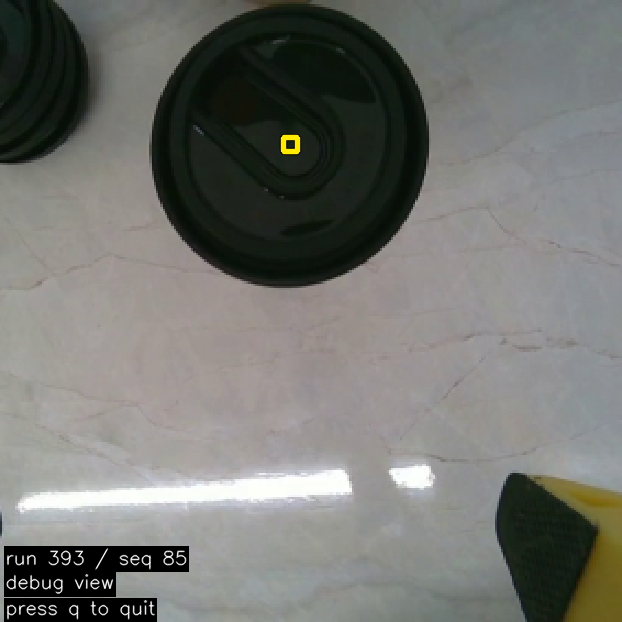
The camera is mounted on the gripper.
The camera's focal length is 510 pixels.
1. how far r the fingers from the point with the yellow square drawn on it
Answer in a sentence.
The fingertips are 10.7 centimetres from the point with the yellow square drawn on it.
